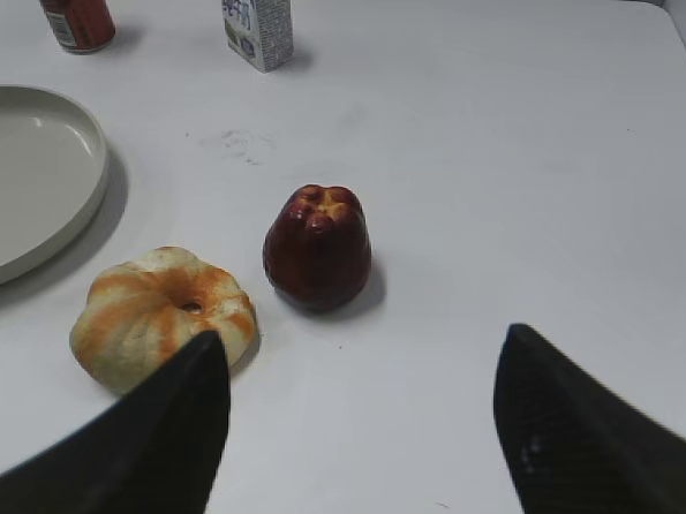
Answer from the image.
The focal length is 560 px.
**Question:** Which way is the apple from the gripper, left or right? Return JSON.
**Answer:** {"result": "left"}

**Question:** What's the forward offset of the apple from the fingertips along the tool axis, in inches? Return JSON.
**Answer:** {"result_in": 8.2}

